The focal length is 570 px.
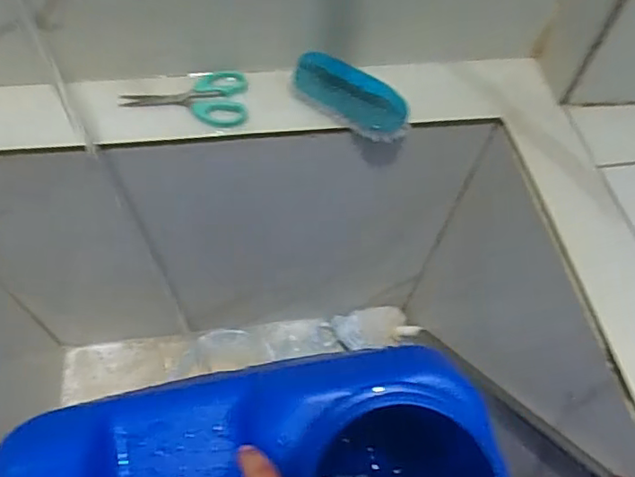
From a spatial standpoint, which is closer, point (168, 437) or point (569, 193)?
point (168, 437)

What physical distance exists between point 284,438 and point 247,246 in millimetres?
440

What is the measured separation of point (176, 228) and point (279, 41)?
0.843ft

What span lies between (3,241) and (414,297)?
0.548 m

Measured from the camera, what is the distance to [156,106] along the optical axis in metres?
0.551

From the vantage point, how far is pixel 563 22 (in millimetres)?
562

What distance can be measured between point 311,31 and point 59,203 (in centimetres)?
31.3

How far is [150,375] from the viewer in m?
0.822

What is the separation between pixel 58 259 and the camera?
0.657 metres

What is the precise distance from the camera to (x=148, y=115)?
545mm

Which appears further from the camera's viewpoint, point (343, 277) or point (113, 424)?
point (343, 277)

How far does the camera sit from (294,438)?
0.351 m

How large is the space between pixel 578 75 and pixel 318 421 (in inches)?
16.70

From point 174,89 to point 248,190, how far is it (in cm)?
19.2

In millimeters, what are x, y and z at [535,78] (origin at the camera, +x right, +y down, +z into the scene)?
(229, -168, 599)

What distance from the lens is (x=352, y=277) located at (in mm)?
866

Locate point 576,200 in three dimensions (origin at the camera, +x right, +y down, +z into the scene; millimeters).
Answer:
(241, -35, 531)

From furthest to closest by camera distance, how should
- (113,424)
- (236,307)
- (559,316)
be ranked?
(236,307) > (559,316) > (113,424)

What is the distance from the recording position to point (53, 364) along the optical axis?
0.796 m

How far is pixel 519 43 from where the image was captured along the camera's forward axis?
60.8 cm

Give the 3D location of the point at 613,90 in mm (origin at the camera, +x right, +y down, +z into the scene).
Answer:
(297, -149, 571)

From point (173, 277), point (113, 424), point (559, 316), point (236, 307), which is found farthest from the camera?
point (236, 307)

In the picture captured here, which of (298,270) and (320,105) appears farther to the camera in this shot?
(298,270)
